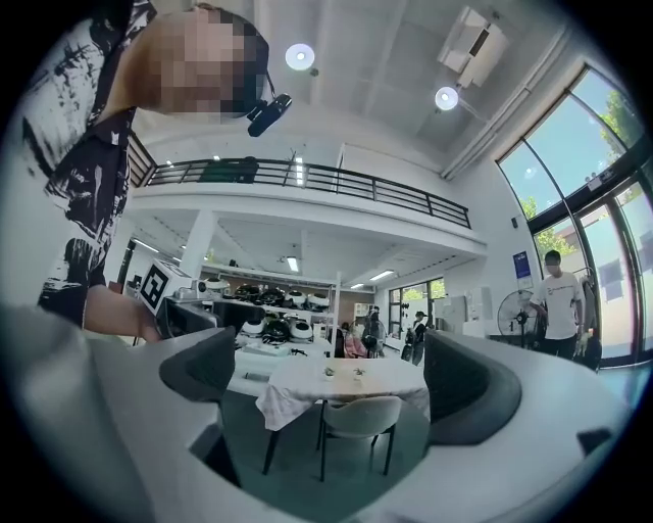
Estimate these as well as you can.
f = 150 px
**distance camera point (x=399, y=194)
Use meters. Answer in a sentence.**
Point (x=399, y=194) sits 2.95 m from the camera.

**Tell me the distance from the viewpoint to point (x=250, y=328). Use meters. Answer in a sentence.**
Looking through the camera, point (x=250, y=328) is about 1.73 m away.

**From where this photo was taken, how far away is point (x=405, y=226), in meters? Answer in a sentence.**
Point (x=405, y=226) appears at a camera distance of 2.39 m.

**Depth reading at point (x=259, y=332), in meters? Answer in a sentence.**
Measured from the camera, point (x=259, y=332) is 1.77 m away.

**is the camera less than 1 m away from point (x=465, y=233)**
no

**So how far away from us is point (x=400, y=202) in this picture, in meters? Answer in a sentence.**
From where the picture was taken, point (x=400, y=202) is about 2.90 m away.

